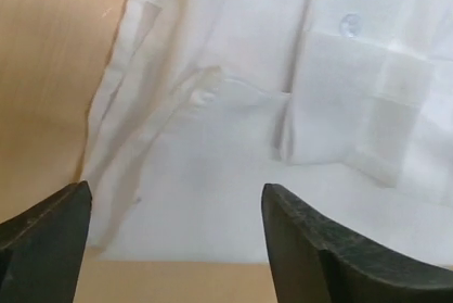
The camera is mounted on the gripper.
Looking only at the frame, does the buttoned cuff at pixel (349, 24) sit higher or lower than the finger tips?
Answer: Higher.
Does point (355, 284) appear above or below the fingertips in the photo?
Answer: Below.
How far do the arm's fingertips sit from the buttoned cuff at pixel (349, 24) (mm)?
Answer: 155 mm.
